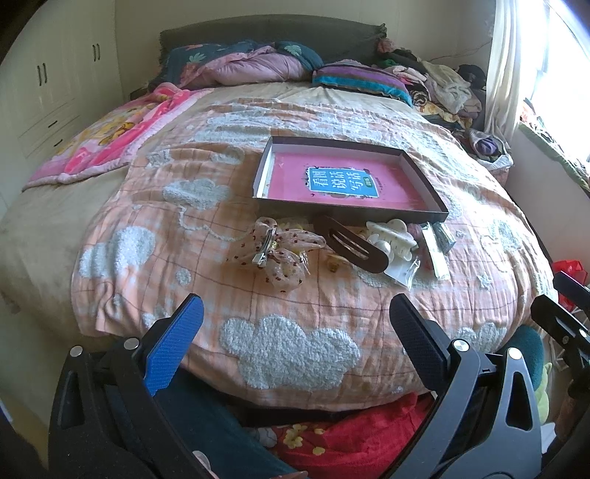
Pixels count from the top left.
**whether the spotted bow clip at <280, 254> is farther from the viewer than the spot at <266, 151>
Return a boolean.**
false

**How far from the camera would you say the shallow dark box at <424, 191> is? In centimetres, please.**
37.5 centimetres

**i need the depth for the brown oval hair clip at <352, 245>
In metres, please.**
0.269 metres

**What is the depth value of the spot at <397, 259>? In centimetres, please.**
28.0 centimetres

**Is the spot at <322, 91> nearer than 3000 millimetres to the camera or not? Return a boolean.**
true

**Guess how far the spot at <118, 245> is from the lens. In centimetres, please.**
26.5 centimetres

